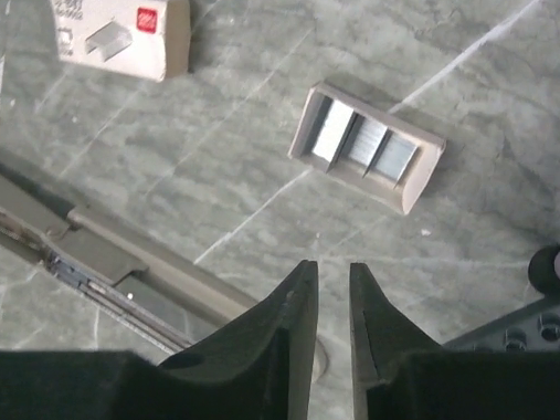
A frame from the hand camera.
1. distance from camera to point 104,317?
30 centimeters
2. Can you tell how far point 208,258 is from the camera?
25 centimeters
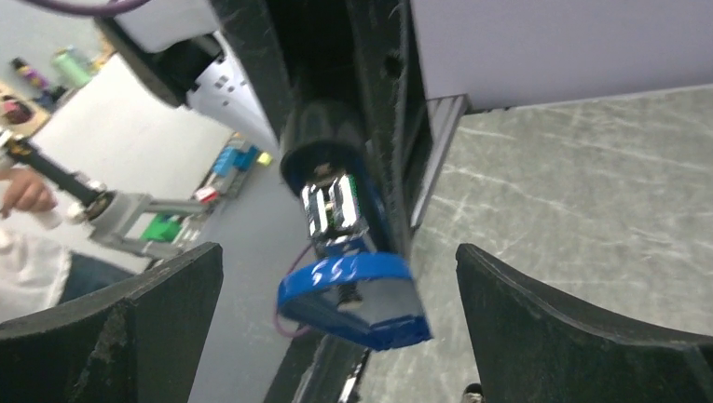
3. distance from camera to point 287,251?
68 centimeters
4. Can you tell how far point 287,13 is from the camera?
16 centimeters
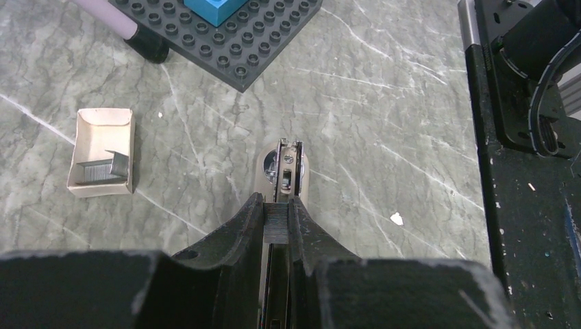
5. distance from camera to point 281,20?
25 centimeters
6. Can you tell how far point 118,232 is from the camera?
17 centimeters
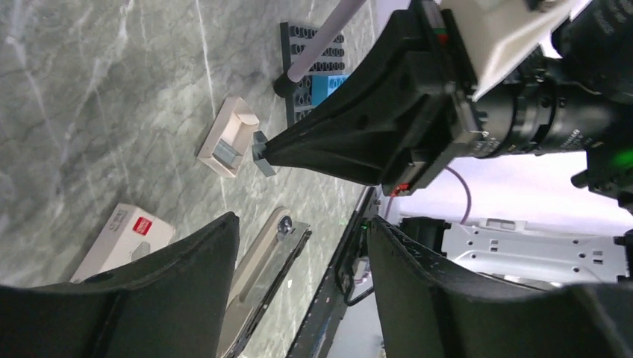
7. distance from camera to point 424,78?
14 centimeters
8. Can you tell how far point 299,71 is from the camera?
27 centimeters
